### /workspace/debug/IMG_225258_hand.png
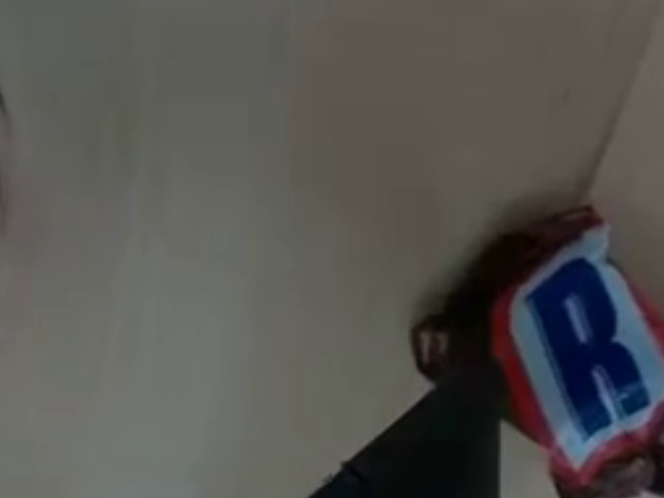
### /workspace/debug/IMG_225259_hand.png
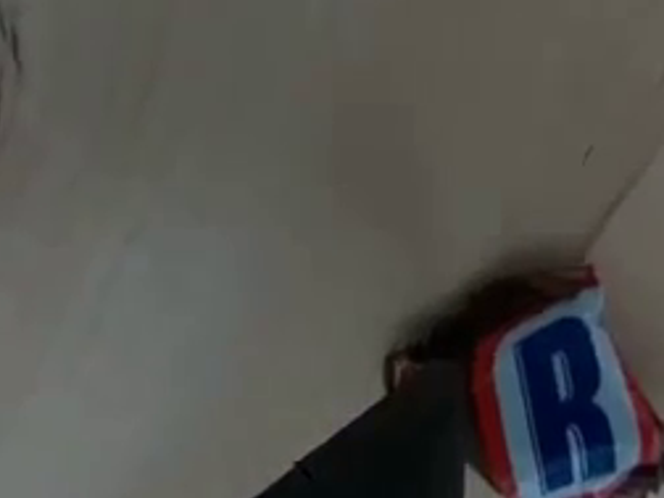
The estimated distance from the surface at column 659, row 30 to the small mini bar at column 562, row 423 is 0.055 m.
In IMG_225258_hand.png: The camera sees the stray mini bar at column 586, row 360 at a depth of 0.116 m.
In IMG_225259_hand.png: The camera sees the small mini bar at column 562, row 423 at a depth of 0.116 m.
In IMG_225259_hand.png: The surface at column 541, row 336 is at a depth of 0.118 m.
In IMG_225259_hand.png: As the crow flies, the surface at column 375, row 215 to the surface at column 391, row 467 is 0.051 m.
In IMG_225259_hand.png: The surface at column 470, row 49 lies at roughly 0.108 m from the camera.
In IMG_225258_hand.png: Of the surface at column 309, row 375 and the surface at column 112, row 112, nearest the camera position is the surface at column 112, row 112.
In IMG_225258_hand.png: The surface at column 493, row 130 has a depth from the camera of 0.118 m.
